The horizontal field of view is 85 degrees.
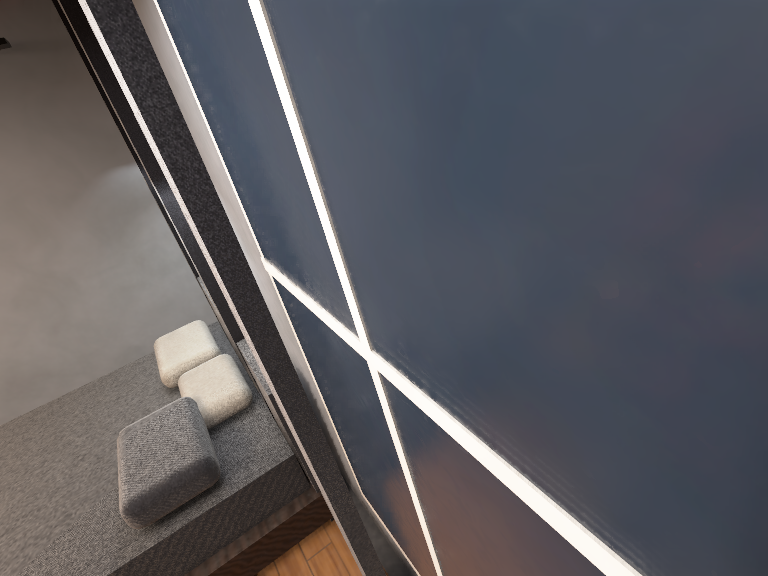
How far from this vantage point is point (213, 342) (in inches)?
104.31

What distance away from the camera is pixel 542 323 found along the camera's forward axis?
0.219 m

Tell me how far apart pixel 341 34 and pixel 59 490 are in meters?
2.607

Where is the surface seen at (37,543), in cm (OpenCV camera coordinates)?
(-147.4, 108.7, 179.1)

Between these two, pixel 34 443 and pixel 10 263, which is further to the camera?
pixel 10 263

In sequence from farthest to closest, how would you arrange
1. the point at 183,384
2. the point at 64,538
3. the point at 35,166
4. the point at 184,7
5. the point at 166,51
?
the point at 35,166 > the point at 183,384 > the point at 64,538 > the point at 166,51 > the point at 184,7

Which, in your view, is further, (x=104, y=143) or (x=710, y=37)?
(x=104, y=143)

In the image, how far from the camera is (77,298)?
10.066 feet

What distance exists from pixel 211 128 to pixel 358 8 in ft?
1.792

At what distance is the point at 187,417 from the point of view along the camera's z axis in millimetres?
1980

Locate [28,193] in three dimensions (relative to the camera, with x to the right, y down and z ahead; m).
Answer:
(-2.317, -0.616, 2.745)

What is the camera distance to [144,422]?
201.8cm

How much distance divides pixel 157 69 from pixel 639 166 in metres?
0.770

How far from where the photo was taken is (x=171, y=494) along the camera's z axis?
167.0 cm

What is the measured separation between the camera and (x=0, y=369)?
9.696 feet

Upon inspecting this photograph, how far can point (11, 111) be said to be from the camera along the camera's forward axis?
2.585m

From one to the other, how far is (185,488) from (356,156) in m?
1.825

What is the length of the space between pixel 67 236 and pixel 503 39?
3567mm

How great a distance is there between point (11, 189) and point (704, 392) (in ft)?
11.900

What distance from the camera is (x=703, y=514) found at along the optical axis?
186mm

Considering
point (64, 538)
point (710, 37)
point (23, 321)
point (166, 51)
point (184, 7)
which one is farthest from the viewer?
point (23, 321)

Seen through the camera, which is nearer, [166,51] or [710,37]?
[710,37]

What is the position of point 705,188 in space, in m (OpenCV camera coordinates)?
(0.098, -0.030, 0.128)
